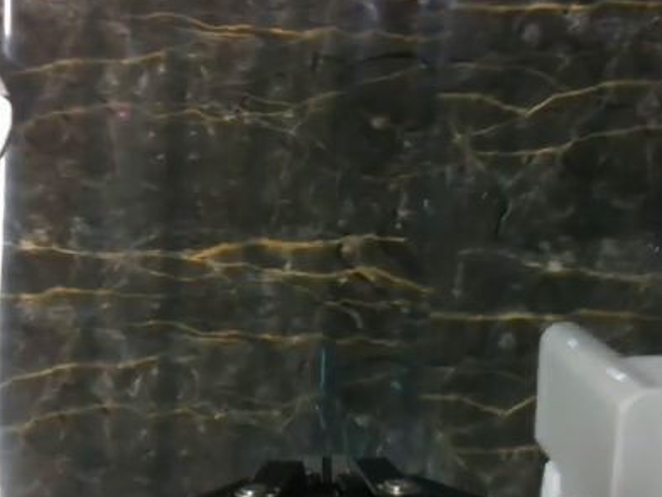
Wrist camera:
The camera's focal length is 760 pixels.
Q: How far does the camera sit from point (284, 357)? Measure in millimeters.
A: 377mm
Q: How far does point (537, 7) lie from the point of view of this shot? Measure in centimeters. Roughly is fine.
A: 36cm
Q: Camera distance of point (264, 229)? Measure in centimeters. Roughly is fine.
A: 37cm
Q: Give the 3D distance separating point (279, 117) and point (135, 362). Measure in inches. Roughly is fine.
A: 6in
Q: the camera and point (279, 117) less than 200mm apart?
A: No
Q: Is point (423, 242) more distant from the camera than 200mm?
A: Yes
